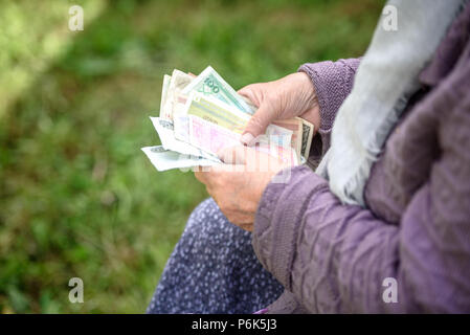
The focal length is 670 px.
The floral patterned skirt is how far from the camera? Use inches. About 31 inches.
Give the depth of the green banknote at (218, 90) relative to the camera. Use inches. About 33 inches.
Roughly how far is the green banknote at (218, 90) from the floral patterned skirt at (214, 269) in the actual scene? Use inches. About 9 inches.
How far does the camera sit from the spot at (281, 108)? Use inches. About 30 inches.
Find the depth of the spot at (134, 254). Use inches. About 43 inches.
